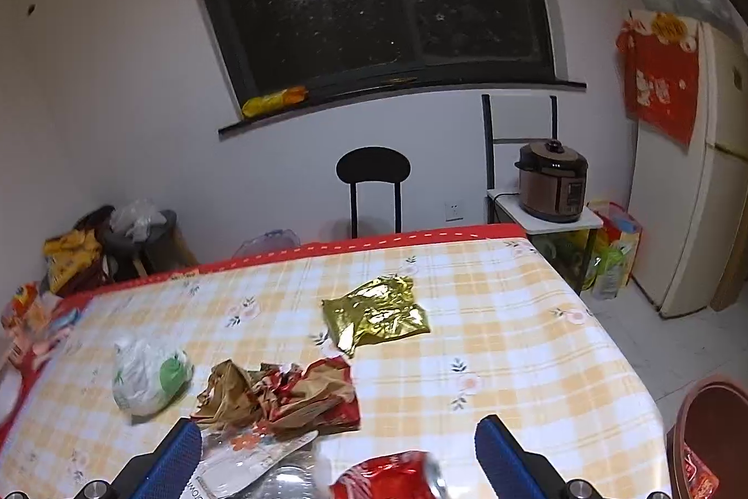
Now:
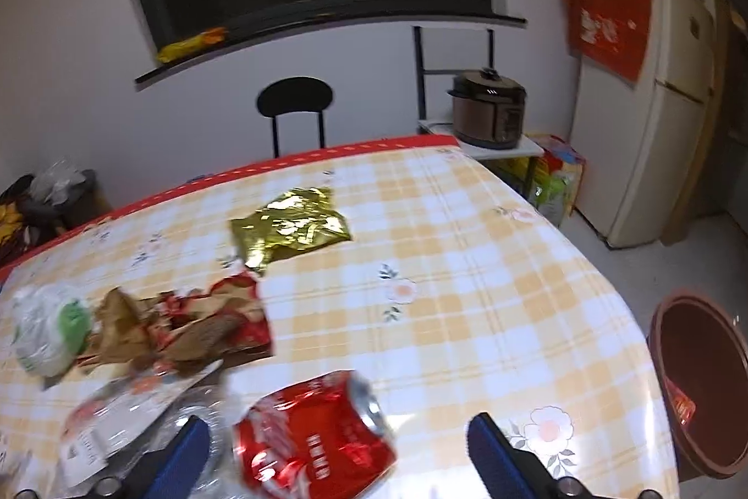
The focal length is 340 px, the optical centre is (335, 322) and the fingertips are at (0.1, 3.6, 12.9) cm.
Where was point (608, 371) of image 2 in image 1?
[627, 460]
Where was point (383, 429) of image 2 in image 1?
out of view
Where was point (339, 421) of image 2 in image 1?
[412, 490]
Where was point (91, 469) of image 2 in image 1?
out of view
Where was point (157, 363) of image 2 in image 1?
[254, 424]
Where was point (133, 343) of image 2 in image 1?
[241, 409]
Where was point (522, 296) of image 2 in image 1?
[566, 393]
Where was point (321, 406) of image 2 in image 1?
[399, 477]
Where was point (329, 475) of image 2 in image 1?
out of view
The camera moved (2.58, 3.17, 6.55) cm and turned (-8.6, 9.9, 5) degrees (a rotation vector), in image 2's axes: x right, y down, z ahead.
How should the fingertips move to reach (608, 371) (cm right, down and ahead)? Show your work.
Match in image 1: (627, 460)
Lens distortion: too large to triangulate
Estimated depth ≈ 19.8 cm
Right of the camera ≈ 21.2 cm
Down from the camera ≈ 3.8 cm
From the fingertips = (right, down, depth) - fingertips = (21.2, 3.8, 19.8) - (0.1, 3.6, 12.9) = (21.1, 0.2, 6.9) cm
Between the fingers? no
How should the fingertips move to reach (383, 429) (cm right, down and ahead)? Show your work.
Match in image 1: out of view, so can't triangulate
Estimated depth ≈ 19.0 cm
Right of the camera ≈ 2.8 cm
Down from the camera ≈ 6.2 cm
From the fingertips = (right, down, depth) - fingertips = (2.8, 6.2, 19.0) - (0.1, 3.6, 12.9) = (2.7, 2.6, 6.1) cm
Between the fingers? no
